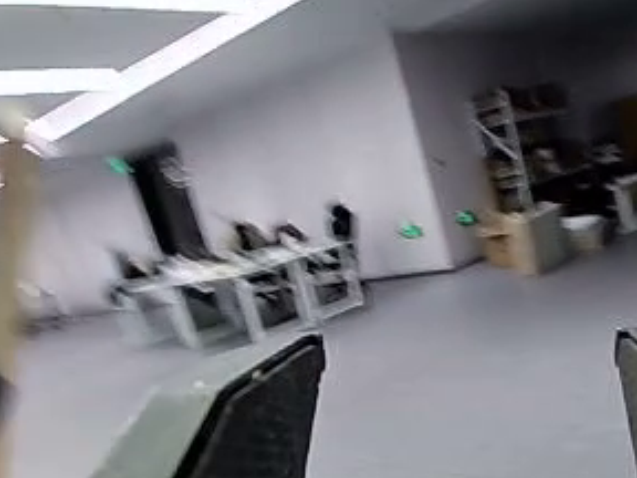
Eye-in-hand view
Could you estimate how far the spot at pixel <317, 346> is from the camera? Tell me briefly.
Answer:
Maybe 96 mm.
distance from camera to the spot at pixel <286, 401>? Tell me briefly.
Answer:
Around 83 mm.
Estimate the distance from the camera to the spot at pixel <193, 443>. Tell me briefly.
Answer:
69 mm or so.
